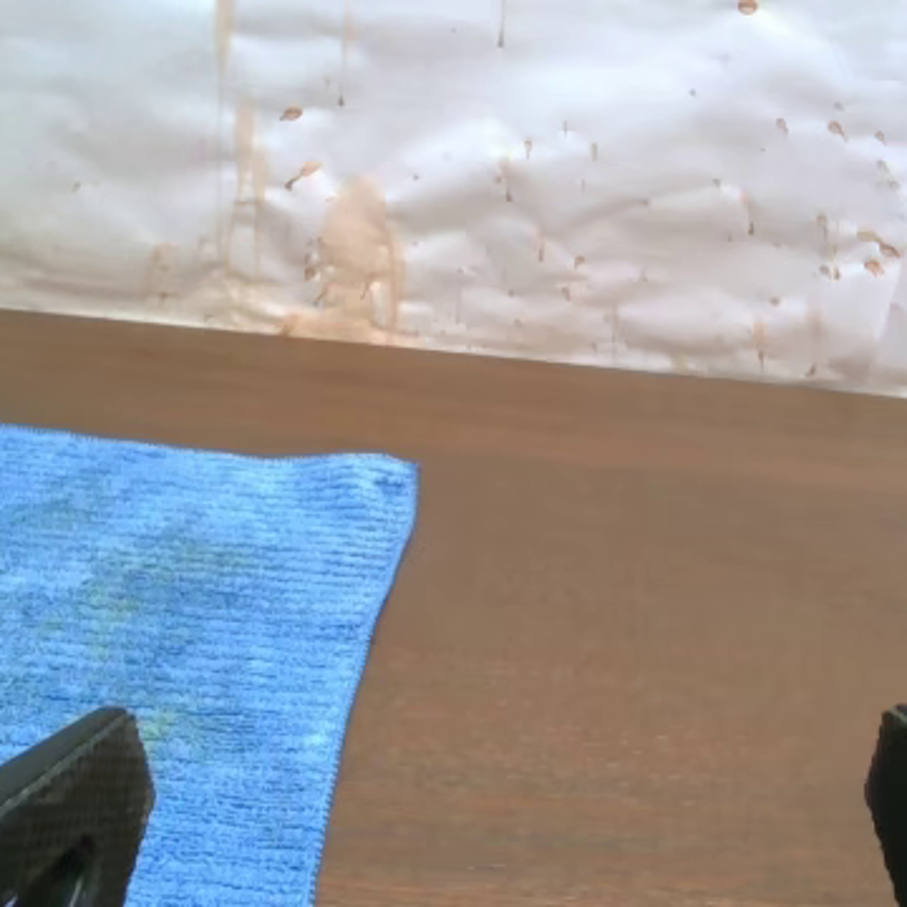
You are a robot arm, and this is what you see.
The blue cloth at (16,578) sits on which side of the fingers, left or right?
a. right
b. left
b
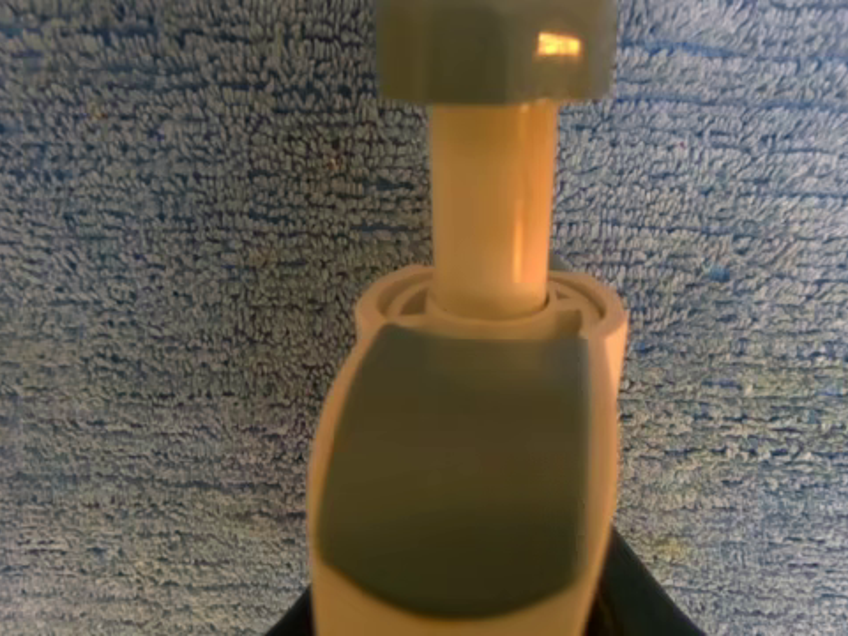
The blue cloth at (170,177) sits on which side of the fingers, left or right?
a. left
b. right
a
